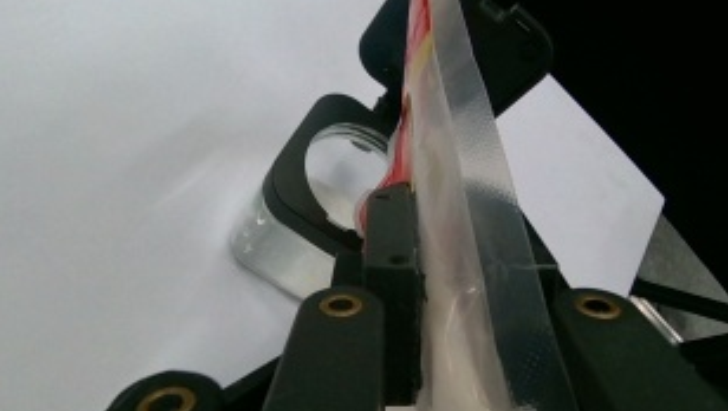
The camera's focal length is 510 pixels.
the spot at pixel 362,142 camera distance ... 258 mm.
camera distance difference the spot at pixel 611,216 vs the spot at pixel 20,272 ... 205 mm.
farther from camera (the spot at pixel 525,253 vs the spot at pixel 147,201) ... The spot at pixel 147,201.
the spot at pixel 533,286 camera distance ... 77 mm.
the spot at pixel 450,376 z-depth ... 79 mm.
